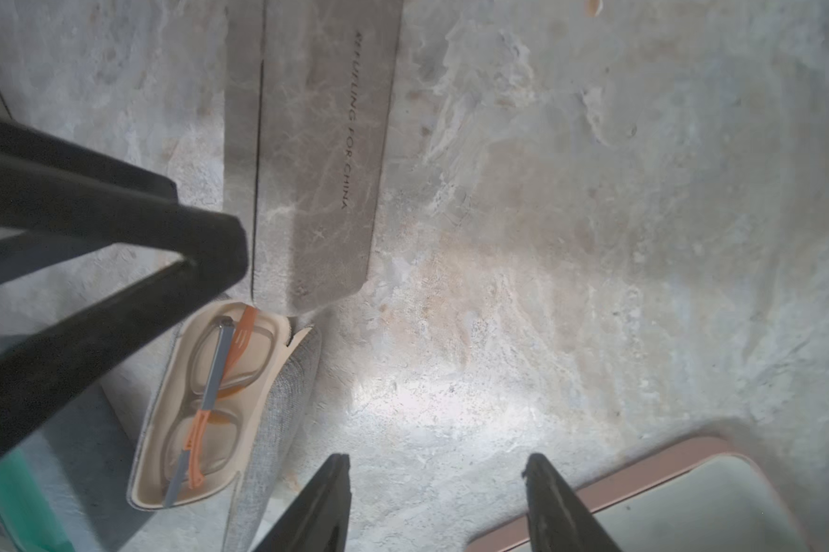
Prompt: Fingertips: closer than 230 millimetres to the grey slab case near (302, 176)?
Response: yes

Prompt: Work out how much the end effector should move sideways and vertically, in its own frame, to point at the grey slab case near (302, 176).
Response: left by 52 millimetres and up by 67 millimetres

